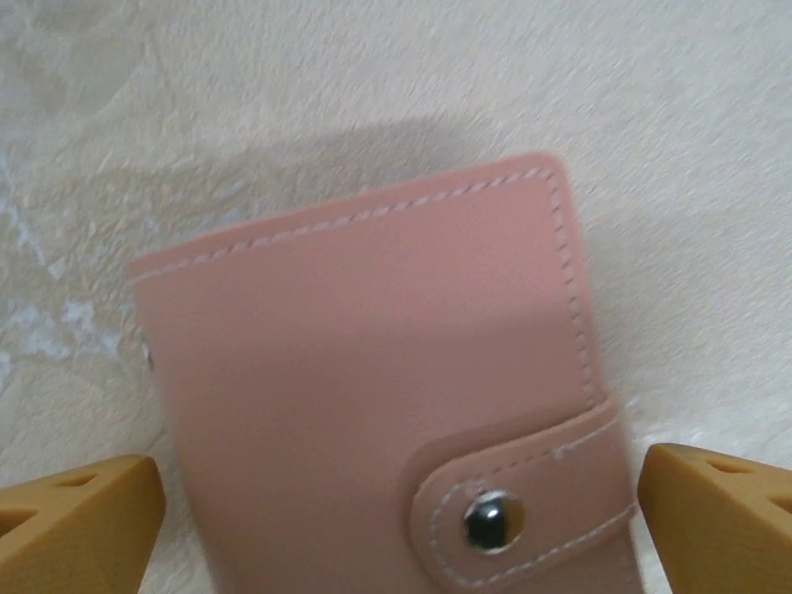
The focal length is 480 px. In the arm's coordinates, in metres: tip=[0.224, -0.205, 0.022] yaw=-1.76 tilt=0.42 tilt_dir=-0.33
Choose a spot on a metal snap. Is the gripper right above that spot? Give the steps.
Metal snap: at (493, 521)
Where the gripper would land: (395, 469)
Error right in the image ≈ 0.013 m
Error up in the image ≈ 0.001 m
Image right, in the arm's axes = (cos(yaw), sin(yaw)) = (cos(-1.76), sin(-1.76)) = (-0.188, -0.982)
Image up, in the arm's axes = (-sin(yaw), cos(yaw)) = (0.982, -0.188)
Move = error right · image right + error up · image up = 0.013 · (-0.188, -0.982) + 0.001 · (0.982, -0.188) = (-0.001, -0.013) m
Goal = tip + move = (0.224, -0.205) + (-0.001, -0.013) = (0.223, -0.218) m
Distance to move = √((-0.001)² + (-0.013)²) = 0.013 m
Lined up (within 0.02 m)? 0.013 < 0.02, so yes
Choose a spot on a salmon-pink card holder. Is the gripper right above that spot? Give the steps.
Salmon-pink card holder: at (371, 384)
Where the gripper would land: (395, 469)
Error right in the image ≈ -0.005 m
Error up in the image ≈ 0.021 m
Image right, in the arm's axes = (cos(yaw), sin(yaw)) = (cos(-1.76), sin(-1.76)) = (-0.188, -0.982)
Image up, in the arm's axes = (-sin(yaw), cos(yaw)) = (0.982, -0.188)
Move = error right · image right + error up · image up = -0.005 · (-0.188, -0.982) + 0.021 · (0.982, -0.188) = (0.022, 0.001) m
Goal = tip + move = (0.224, -0.205) + (0.022, 0.001) = (0.246, -0.204) m
Distance to move = √(0.022² + 0.001²) = 0.022 m
Lined up (within 0.02 m)? 0.022 ≥ 0.02, so no
